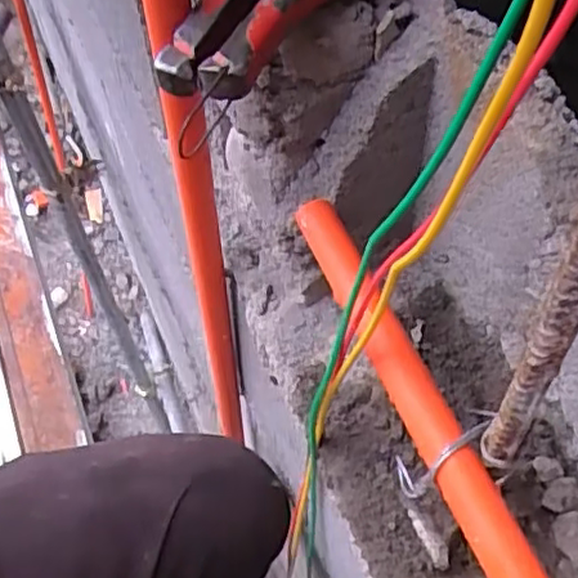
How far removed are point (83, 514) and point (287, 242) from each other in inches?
9.53

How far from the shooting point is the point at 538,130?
28.9cm

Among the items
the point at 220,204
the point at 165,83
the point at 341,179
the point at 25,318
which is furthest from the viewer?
the point at 25,318

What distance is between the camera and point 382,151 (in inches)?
14.34

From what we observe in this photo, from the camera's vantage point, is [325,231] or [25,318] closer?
[325,231]

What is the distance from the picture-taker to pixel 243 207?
499 millimetres

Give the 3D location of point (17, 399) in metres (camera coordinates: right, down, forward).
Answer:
(-0.351, 0.142, 0.984)

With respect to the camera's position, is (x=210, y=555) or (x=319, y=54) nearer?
(x=319, y=54)

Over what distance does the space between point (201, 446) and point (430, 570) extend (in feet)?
0.808

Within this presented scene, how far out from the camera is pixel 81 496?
518 millimetres

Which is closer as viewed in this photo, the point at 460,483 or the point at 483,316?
the point at 460,483

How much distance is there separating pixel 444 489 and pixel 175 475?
0.920 ft

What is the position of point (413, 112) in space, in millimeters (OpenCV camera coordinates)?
(60, -85, 352)

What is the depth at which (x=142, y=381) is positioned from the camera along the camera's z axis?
8.678 feet

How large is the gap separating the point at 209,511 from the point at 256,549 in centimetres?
4.7

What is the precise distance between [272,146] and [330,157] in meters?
0.030

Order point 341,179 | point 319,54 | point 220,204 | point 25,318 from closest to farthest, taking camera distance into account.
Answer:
point 319,54, point 341,179, point 220,204, point 25,318

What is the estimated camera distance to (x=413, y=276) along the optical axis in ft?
1.415

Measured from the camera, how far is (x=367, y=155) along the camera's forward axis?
1.197 feet

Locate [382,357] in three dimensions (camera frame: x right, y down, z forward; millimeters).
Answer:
(41, 30, 329)

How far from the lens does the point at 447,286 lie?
0.420m

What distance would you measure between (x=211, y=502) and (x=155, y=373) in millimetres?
2179

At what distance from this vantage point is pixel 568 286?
0.627 ft
